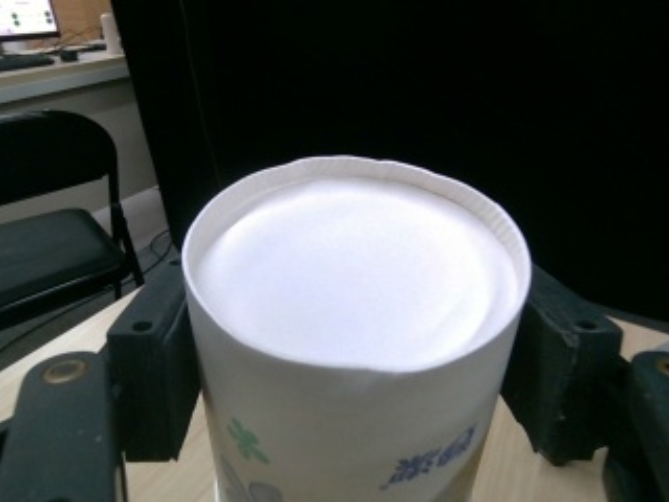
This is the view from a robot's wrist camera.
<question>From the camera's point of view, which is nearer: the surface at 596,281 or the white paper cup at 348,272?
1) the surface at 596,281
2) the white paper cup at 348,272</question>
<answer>2)</answer>
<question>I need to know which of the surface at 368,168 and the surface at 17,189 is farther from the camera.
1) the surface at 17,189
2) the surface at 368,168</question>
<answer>1)</answer>
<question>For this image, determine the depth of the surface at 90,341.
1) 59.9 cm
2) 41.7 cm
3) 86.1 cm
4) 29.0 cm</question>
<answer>2)</answer>
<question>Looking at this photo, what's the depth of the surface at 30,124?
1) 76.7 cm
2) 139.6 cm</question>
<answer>1)</answer>
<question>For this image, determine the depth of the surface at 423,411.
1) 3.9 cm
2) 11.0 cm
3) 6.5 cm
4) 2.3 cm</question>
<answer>3)</answer>
